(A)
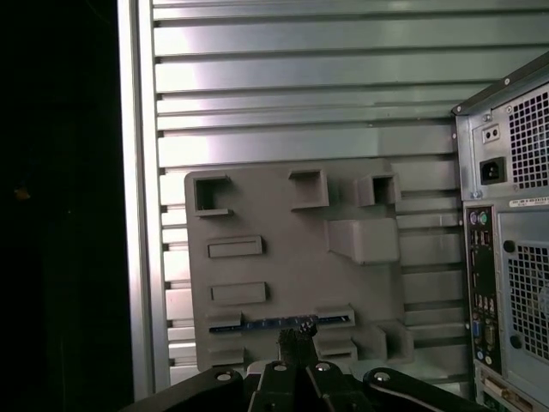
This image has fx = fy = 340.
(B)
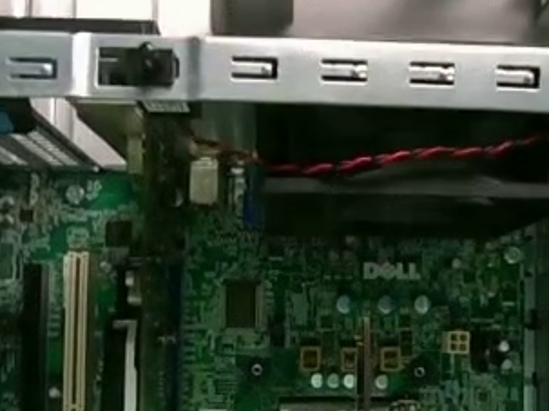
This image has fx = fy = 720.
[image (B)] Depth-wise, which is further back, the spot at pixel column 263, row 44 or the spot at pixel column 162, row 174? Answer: spot at pixel column 162, row 174
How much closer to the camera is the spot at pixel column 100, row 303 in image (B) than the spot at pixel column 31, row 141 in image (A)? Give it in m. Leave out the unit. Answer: 0.817
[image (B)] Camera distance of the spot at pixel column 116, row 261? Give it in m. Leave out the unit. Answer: 0.332
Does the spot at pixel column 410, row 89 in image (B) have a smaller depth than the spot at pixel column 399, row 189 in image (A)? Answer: yes
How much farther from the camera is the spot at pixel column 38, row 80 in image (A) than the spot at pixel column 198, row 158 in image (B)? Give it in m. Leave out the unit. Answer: 0.834
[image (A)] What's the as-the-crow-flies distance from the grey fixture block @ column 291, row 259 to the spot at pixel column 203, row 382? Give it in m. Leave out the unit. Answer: 0.253
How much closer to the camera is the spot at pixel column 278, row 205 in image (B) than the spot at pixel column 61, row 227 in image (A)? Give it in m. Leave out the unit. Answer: 0.927
